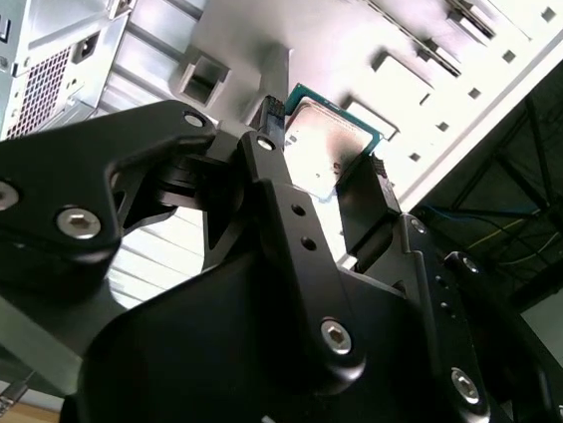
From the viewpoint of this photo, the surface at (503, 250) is 1.54m away.
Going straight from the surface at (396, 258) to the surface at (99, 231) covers 0.08m.
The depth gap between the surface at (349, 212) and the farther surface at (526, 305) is 1.15m.
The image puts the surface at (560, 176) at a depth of 1.36m.
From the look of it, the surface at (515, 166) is 1.32m from the camera.
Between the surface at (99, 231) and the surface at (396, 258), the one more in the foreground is the surface at (99, 231).
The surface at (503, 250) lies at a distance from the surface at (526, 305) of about 0.30m.
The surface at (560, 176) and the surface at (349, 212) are 1.55m apart.
